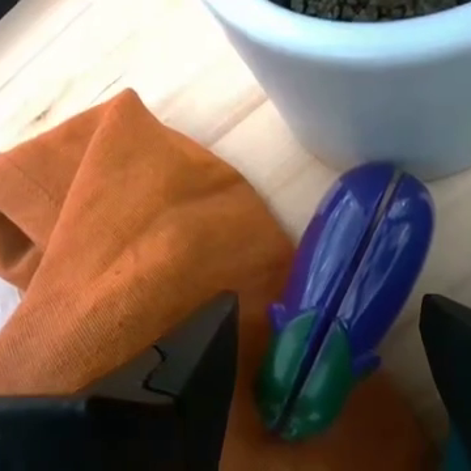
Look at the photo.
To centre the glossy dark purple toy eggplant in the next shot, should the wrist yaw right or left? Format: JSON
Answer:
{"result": "right"}
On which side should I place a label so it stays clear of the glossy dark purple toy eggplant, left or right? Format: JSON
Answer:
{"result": "left"}
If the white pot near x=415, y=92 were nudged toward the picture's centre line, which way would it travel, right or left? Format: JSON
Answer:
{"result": "left"}
